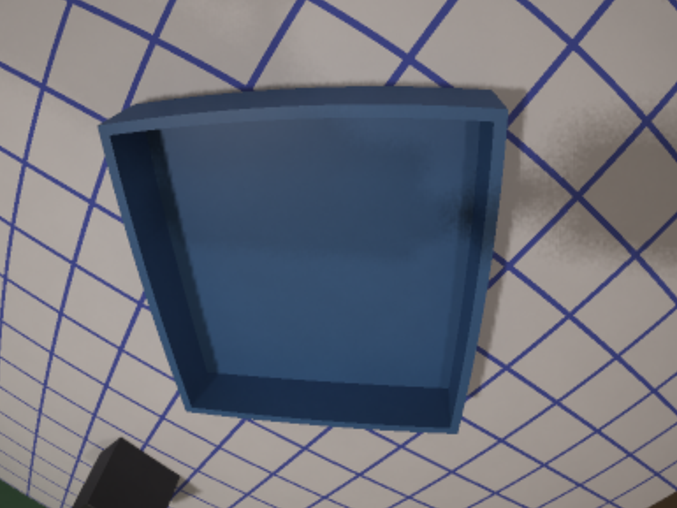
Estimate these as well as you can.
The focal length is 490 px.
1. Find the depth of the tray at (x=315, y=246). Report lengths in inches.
~10.1 inches
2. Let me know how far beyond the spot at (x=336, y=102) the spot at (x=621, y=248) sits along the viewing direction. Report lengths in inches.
~1.9 inches
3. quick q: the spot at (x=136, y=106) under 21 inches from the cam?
yes
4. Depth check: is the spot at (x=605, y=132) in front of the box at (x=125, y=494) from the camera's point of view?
yes
